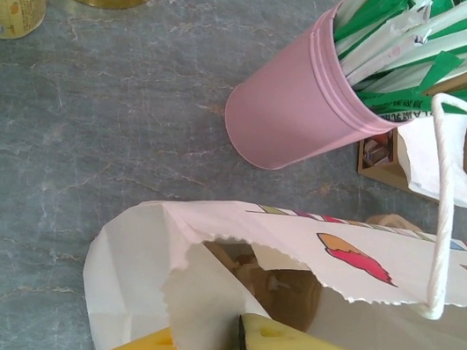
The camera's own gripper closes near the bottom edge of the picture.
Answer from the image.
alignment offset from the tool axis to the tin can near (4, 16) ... left 16.5 centimetres, up 8.8 centimetres
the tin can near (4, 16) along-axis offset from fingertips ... 22.3 centimetres
